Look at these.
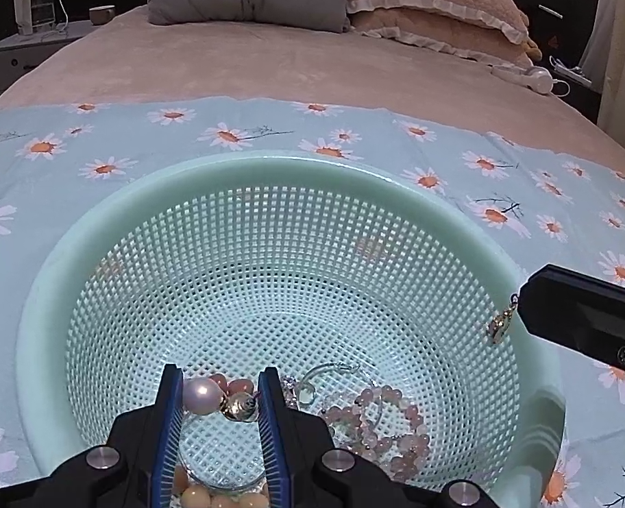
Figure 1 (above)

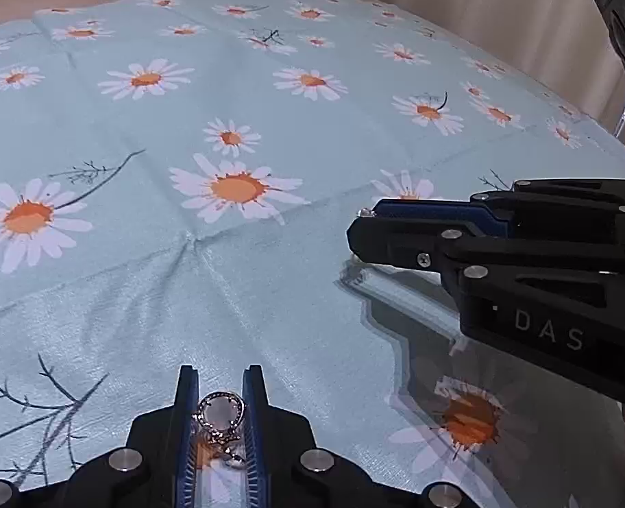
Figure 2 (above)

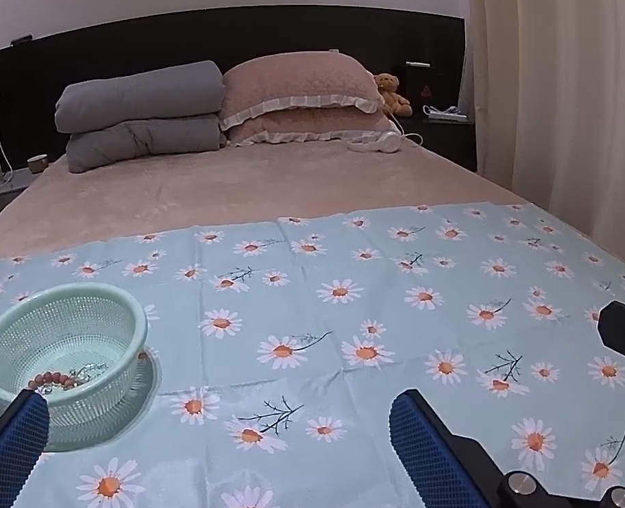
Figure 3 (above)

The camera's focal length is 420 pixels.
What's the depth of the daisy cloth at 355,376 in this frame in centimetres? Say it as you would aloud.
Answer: Forty-eight centimetres
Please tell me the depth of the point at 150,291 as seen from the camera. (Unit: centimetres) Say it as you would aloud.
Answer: Sixty-three centimetres
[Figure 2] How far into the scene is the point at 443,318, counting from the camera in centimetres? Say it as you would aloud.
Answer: Eighteen centimetres
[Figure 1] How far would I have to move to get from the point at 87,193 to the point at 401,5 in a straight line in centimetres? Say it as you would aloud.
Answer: One hundred twenty-five centimetres
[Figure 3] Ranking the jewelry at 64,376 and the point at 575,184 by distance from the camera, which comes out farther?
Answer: The point at 575,184
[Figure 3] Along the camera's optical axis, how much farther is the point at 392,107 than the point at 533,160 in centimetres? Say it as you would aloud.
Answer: Thirty-five centimetres
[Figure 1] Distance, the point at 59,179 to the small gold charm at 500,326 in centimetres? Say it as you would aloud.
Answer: Thirty-six centimetres
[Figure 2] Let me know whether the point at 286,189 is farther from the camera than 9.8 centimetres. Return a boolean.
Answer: True
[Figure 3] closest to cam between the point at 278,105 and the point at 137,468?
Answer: The point at 137,468
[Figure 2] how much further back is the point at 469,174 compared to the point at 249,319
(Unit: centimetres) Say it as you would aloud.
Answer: Thirteen centimetres
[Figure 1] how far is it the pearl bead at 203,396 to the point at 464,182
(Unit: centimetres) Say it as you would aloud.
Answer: Thirty-five centimetres
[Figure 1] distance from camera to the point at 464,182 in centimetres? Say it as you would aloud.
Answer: Forty-two centimetres
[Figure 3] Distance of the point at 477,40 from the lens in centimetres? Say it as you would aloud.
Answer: One hundred sixty-seven centimetres
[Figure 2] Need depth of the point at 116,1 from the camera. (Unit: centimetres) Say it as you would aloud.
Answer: Forty-five centimetres
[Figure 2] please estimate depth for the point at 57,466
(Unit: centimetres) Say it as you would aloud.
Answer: Ten centimetres
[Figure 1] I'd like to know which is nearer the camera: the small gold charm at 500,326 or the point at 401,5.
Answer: The small gold charm at 500,326
